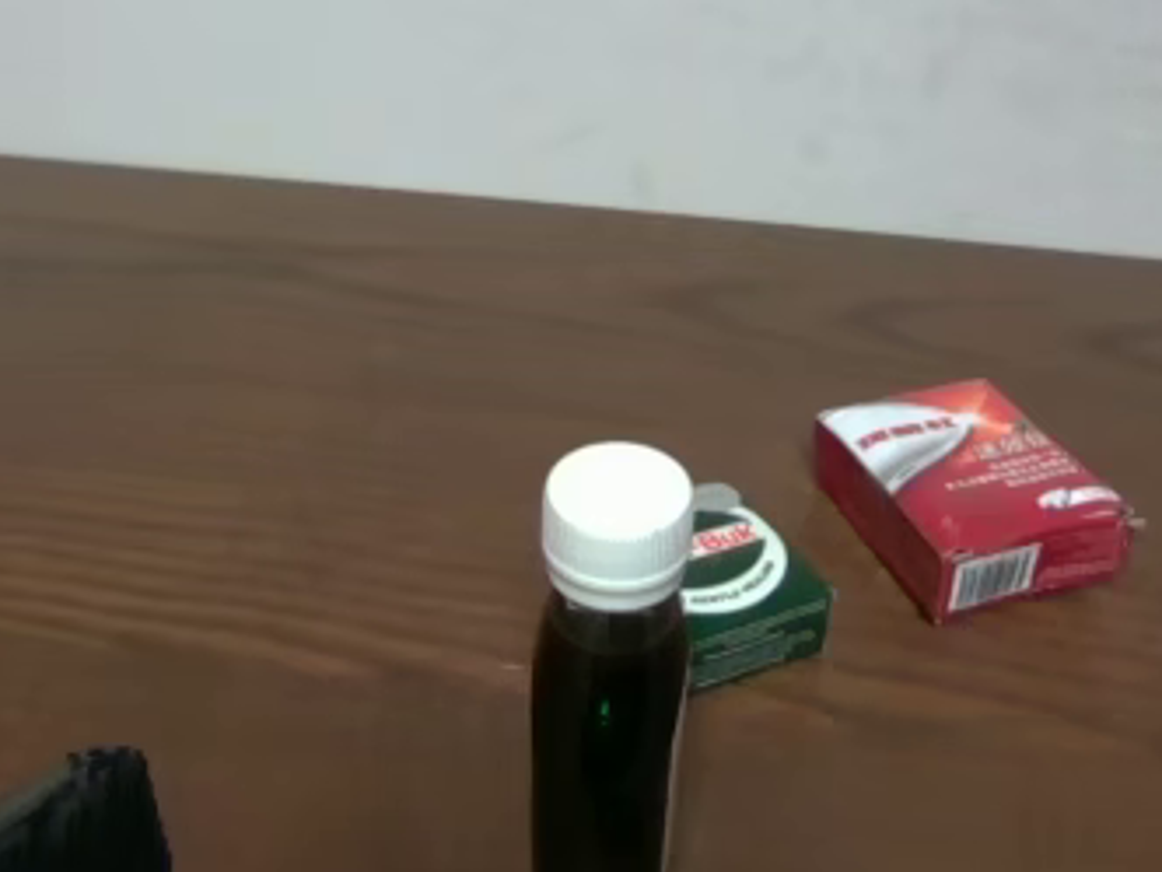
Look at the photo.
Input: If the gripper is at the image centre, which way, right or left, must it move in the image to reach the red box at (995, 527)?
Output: right
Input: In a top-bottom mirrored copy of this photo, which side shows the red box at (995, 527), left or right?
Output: right
